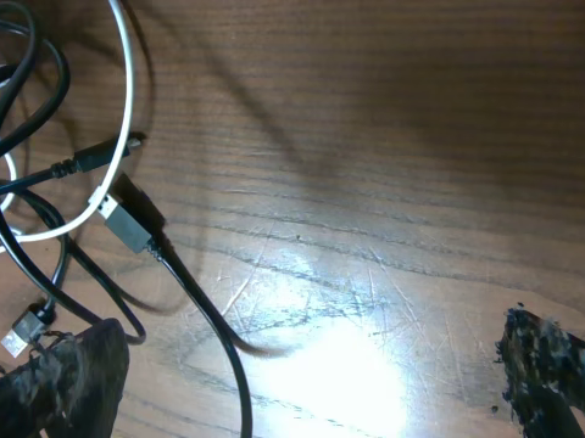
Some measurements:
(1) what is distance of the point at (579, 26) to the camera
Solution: That's 0.127 m.
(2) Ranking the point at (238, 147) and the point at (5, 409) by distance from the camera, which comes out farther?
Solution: I'd go with the point at (238, 147).
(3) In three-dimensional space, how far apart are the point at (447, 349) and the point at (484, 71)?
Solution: It's about 0.107 m.
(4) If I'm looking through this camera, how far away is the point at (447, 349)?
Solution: I'd say 0.156 m.
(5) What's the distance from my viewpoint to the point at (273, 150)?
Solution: Estimated at 0.163 m.
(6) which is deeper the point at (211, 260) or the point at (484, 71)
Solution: It's the point at (211, 260).
